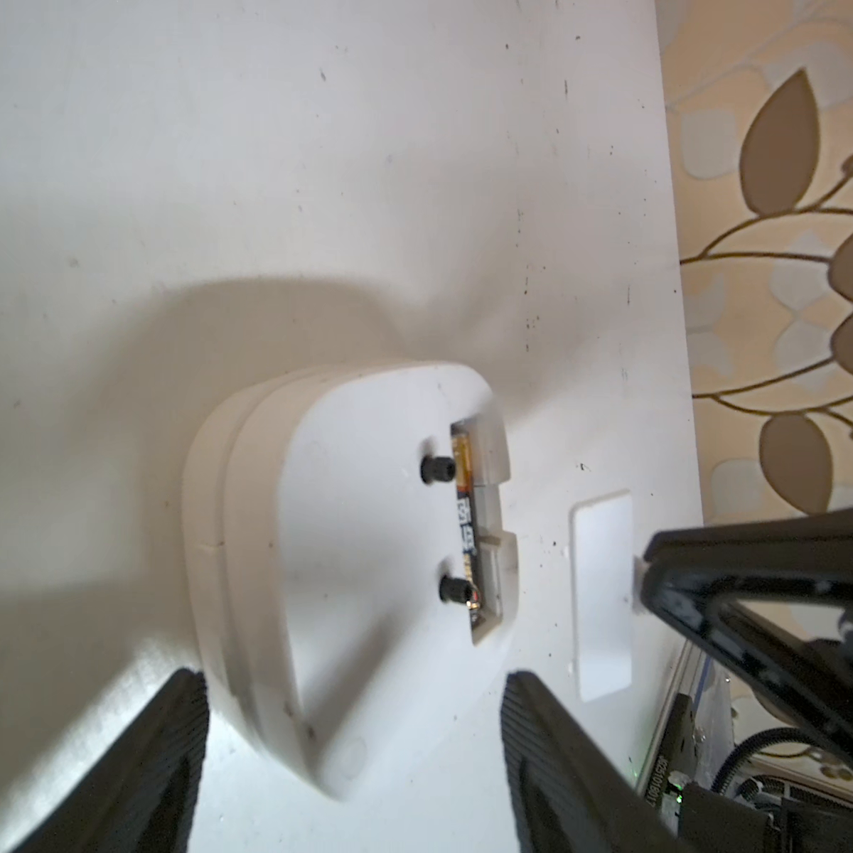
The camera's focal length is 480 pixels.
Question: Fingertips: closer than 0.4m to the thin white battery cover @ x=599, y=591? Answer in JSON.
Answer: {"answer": true}

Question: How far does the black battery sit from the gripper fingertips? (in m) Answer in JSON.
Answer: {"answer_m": 0.065}

